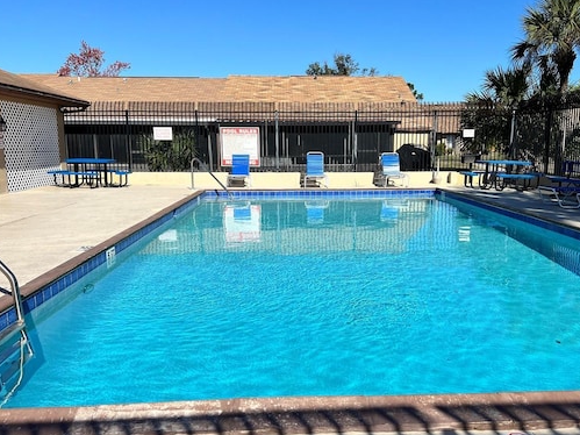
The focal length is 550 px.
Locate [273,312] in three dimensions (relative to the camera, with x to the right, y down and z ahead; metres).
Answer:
(-0.16, 0.93, 5.36)

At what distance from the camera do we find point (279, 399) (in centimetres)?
275

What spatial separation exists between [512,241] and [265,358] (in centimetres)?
603

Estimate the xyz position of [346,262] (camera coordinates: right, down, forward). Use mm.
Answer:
(779, 611, 7421)

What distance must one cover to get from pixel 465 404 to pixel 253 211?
1036 cm

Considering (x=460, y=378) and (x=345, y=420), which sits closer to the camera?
(x=345, y=420)

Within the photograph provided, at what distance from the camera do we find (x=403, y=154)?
70.1 feet

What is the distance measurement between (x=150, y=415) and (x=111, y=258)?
468 cm

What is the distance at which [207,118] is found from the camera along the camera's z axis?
21.3 m

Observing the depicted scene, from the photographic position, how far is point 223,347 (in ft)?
14.9

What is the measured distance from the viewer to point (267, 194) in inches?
608

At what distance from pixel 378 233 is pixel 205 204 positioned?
5.90 metres

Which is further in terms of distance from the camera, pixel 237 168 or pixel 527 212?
pixel 237 168

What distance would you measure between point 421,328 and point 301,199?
33.7 feet

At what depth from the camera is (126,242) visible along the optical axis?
7.75 m

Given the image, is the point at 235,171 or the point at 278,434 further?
the point at 235,171

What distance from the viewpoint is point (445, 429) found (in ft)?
8.06

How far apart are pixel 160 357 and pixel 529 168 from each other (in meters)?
14.4

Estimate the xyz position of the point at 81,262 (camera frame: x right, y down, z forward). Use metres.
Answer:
(-2.27, 0.49, 6.11)

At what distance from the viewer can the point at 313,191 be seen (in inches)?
614

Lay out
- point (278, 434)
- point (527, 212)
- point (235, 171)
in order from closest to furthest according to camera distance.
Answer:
point (278, 434), point (527, 212), point (235, 171)

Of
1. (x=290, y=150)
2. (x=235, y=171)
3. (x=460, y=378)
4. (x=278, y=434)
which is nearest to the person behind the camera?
(x=278, y=434)

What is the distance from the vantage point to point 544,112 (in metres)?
15.2
